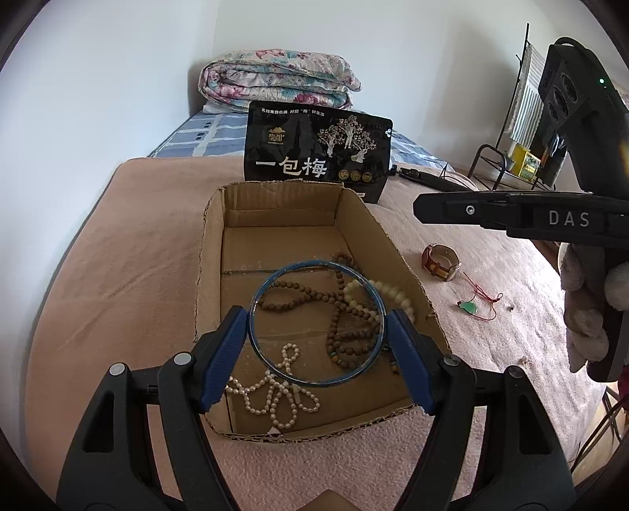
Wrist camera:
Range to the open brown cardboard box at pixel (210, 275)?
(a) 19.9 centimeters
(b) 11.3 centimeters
a
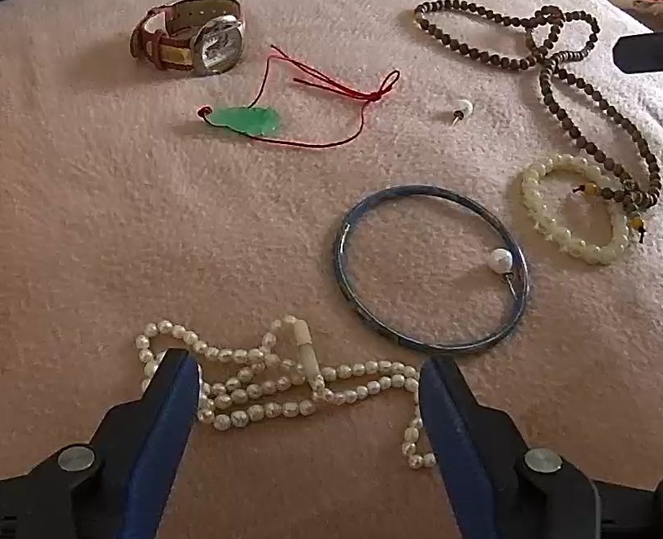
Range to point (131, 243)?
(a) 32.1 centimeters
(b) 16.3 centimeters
b
